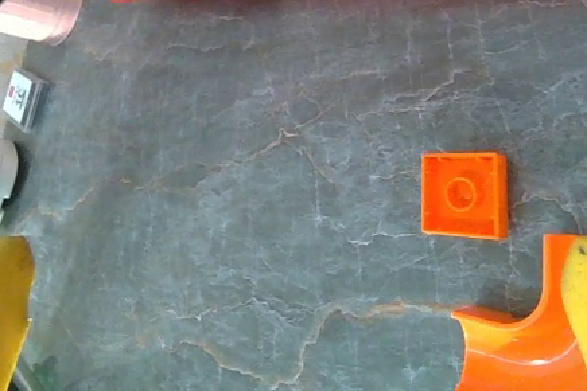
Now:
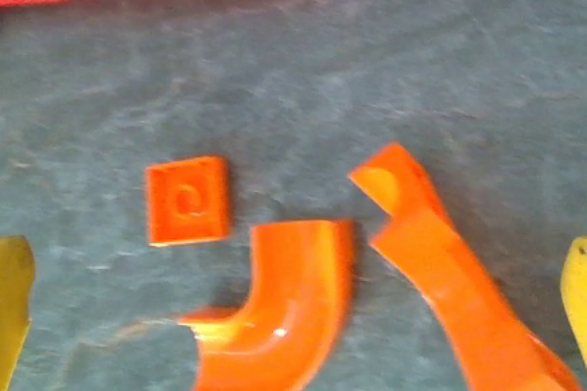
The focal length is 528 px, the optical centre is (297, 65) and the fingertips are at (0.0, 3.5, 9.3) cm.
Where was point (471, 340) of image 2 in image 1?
out of view
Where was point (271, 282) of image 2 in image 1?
[557, 298]
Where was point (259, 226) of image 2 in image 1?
[549, 235]
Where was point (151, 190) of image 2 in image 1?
[424, 176]
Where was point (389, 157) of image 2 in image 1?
out of view
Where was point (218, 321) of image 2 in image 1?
[490, 324]
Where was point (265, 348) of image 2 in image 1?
[544, 366]
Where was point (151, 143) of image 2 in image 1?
[421, 130]
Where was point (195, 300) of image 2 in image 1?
[459, 295]
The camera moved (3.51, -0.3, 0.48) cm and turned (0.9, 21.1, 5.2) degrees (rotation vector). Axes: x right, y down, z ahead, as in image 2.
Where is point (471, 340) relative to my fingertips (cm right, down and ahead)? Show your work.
Same point in image 1: out of view, so can't triangulate
Depth: about 13.6 cm
Right of the camera = (x - centre x) * depth / focal length = (471 - 297) * 13.6 / 528 = 4.5 cm
Down from the camera = (y - centre y) * depth / focal length = (340 - 65) * 13.6 / 528 = 7.1 cm
Offset = (right, down, depth) - fingertips = (4.5, 7.1, 13.6) - (0.0, 3.5, 9.3) = (4.5, 3.6, 4.3) cm
Between the fingers? no
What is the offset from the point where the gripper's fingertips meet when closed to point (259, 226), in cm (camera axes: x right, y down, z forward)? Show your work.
Same point in image 1: (549, 235)
Lens distortion: small
Corrected for the turn = (549, 235) rotated by (-0.9, -21.1, -5.2) degrees = (351, 214)
Shift in x = 351 - 259 = 92 px
Pixels from centre = 351 - 297 = 54 px
Depth = (focal length * move right - pixels from centre * move ahead) / shift = (528 * 3.51 - 54 * 0.48) / 92 = (1853.28 - 25.92) / 92 = 1827.36 / 92 = 19.9 cm
Right of the camera = (x - centre x) * depth / focal length = (259 - 297) * 19.9 / 528 = -1.4 cm
Down from the camera = (y - centre y) * depth / focal length = (226 - 65) * 19.9 / 528 = 6.1 cm
Offset = (right, down, depth) - fingertips = (-1.4, 6.1, 19.9) - (0.0, 3.5, 9.3) = (-1.4, 2.6, 10.6) cm
Between the fingers? no
